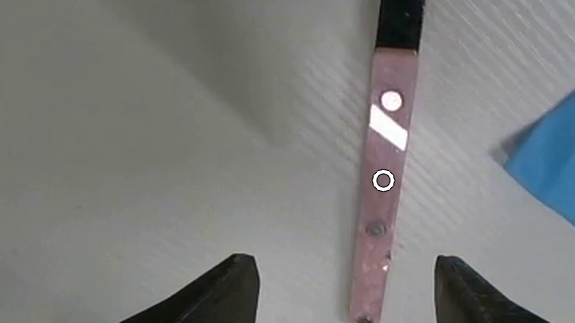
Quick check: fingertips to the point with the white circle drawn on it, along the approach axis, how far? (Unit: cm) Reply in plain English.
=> The point with the white circle drawn on it: 3.3 cm.
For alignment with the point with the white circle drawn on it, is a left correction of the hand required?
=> no
